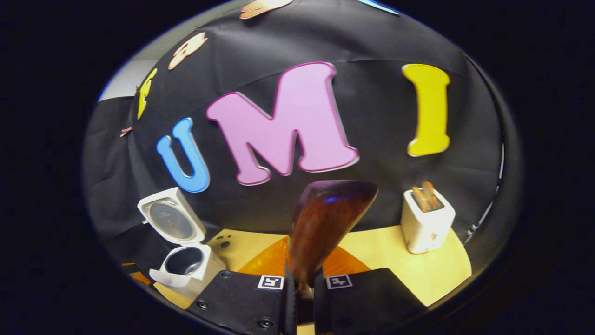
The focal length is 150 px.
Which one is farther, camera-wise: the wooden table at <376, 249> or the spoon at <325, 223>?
The wooden table, I'd say.
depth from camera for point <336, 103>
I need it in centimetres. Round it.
Point <336, 103> sits about 29cm away.
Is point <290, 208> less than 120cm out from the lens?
yes
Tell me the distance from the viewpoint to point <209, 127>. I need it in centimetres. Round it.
Its depth is about 37cm.
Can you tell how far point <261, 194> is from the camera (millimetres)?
475mm.
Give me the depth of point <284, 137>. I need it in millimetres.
The depth is 353mm.
